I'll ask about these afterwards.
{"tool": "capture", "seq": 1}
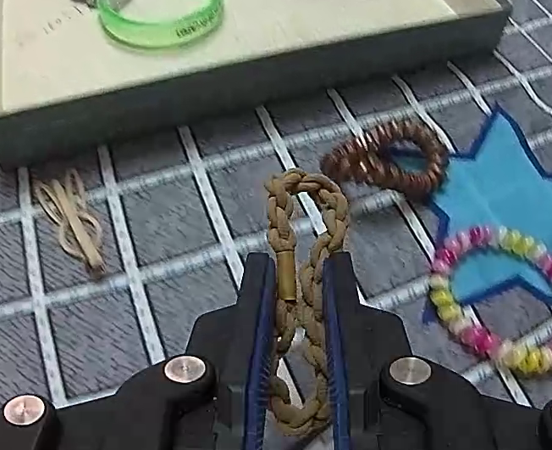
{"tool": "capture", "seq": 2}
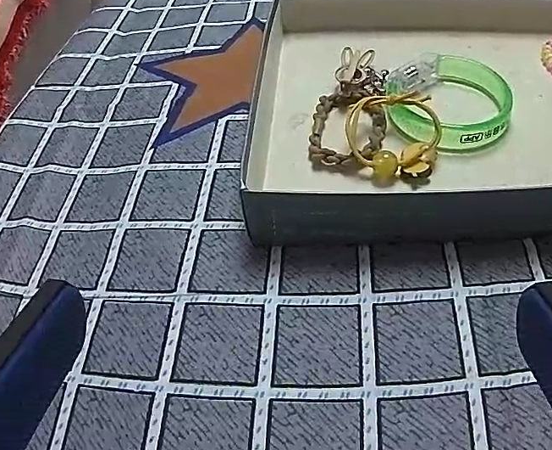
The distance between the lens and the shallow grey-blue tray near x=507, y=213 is 21 cm.
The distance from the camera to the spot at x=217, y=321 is 22 cm.
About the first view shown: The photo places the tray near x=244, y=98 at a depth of 24 cm.
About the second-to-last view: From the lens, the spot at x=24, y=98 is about 24 cm away.
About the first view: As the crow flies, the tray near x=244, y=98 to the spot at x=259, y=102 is 1 cm.
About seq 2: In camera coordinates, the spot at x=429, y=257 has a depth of 23 cm.
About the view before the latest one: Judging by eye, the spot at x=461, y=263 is 21 cm from the camera.
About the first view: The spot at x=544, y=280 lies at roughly 21 cm from the camera.
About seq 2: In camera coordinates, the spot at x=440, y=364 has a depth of 19 cm.
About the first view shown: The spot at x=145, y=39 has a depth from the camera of 26 cm.
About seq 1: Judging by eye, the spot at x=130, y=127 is 23 cm from the camera.
